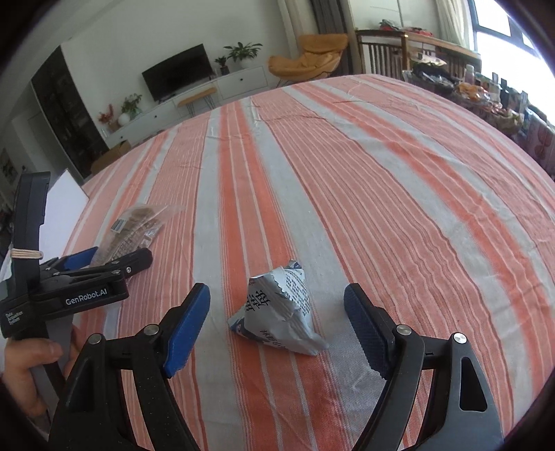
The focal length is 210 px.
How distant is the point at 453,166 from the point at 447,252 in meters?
0.119

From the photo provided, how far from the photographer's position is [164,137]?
1.417ft

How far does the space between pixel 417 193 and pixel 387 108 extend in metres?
0.217

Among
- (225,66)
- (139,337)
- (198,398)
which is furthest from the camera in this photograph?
(225,66)

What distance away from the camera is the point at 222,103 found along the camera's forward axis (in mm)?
2236

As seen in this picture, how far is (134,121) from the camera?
207.2 cm

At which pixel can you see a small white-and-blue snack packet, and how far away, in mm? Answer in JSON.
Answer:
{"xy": [281, 309], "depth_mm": 93}

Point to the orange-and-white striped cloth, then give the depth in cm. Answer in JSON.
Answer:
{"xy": [346, 173], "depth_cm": 18.7}

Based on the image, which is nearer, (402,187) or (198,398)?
(198,398)

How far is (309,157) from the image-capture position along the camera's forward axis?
0.712ft

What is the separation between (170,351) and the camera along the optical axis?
0.062m

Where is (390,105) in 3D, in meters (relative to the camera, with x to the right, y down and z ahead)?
(0.197, -0.210, 0.279)

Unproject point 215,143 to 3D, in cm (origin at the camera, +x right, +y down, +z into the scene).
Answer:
(-9.3, -13.6, 30.8)

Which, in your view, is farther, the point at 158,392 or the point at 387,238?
the point at 387,238

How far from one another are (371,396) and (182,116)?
2.871m

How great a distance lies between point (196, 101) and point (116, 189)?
2404mm

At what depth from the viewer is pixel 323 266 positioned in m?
0.134

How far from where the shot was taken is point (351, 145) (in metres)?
0.217

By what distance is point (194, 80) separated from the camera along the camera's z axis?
6.760ft
